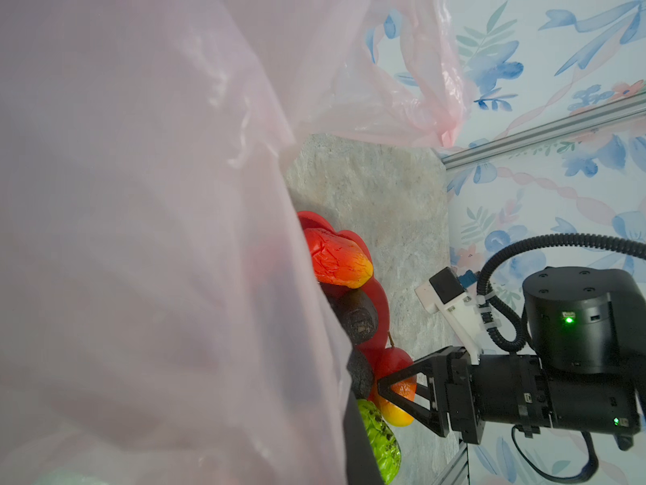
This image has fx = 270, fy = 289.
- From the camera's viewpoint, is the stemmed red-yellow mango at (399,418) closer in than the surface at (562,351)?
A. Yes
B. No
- B
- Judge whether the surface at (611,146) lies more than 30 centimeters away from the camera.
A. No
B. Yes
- B
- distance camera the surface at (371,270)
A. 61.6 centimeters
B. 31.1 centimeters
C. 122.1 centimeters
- B
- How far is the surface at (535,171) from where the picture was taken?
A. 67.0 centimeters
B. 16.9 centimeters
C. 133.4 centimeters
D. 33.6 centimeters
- A
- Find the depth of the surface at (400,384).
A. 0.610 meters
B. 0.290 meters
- B
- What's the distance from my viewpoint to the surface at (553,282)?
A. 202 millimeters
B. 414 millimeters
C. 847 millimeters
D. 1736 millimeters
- A
